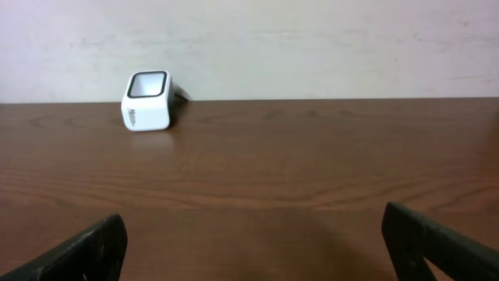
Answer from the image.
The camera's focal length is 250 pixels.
Question: For alignment with the scanner, is a rightward move of the end effector required?
Answer: Nope.

Question: what's the forward distance to the scanner from the fingertips along the approach axis
Tell me briefly.
Answer: 37.1 centimetres along the approach axis.

